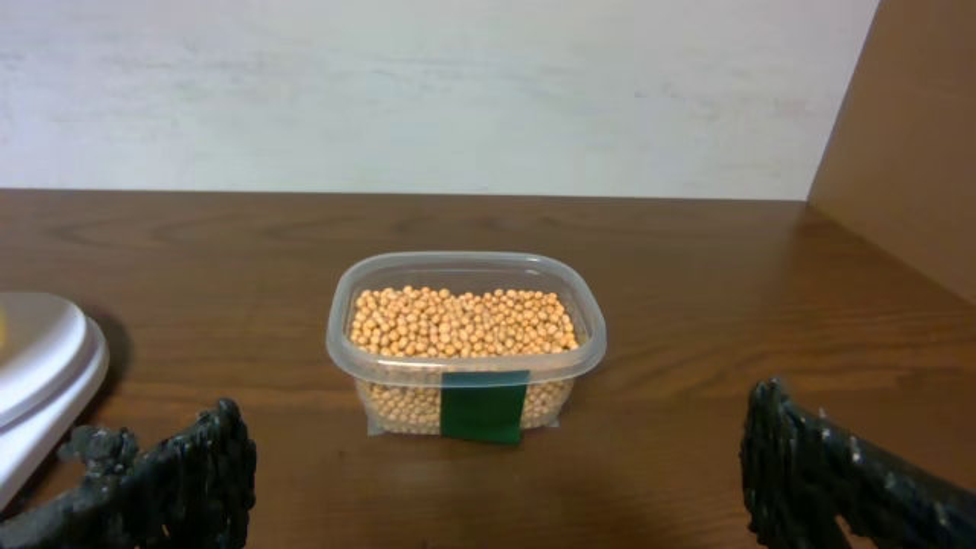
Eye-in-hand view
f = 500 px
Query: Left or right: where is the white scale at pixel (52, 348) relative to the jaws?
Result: left
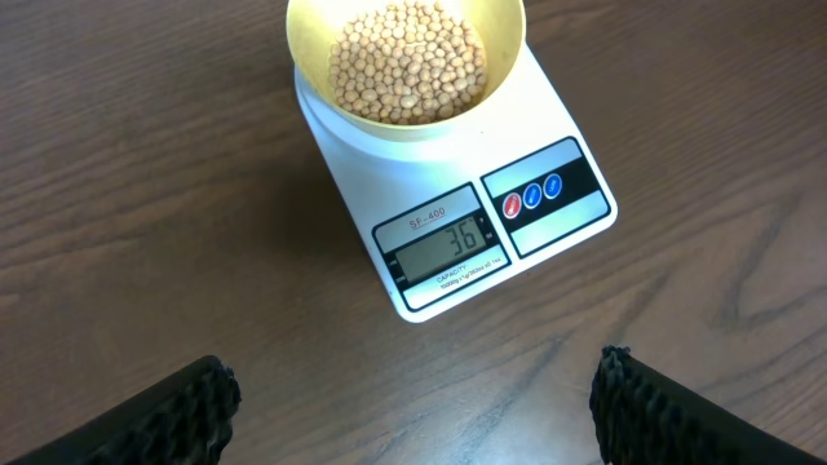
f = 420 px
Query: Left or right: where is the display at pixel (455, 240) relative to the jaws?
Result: right
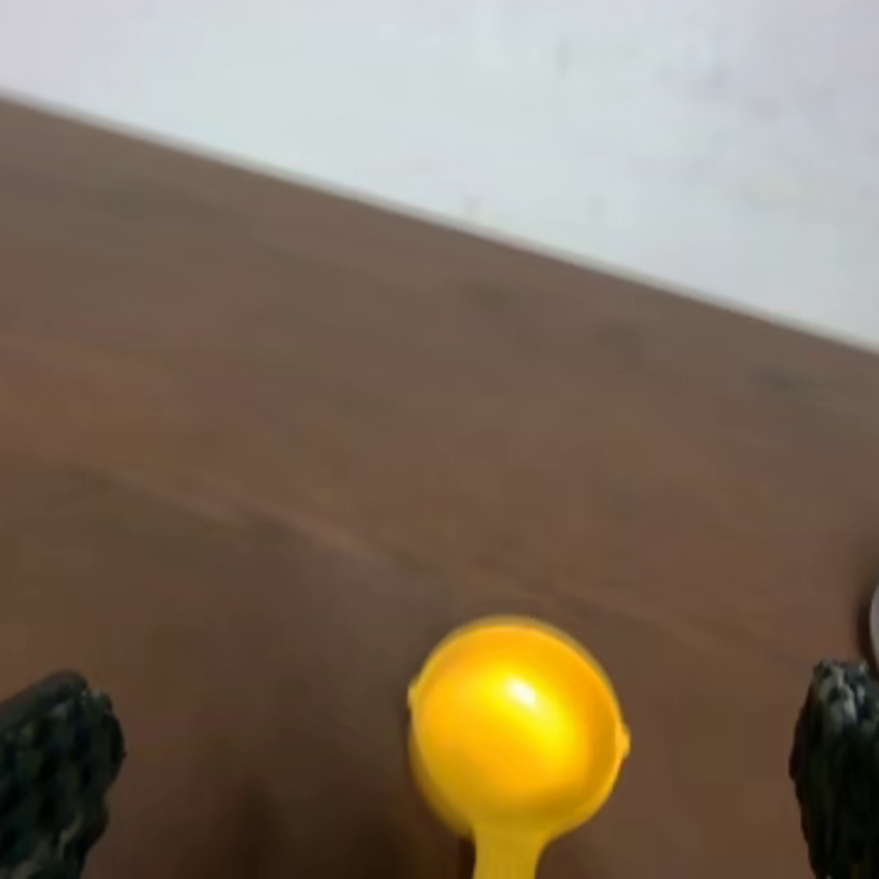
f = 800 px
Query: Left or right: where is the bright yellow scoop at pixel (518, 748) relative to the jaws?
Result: right
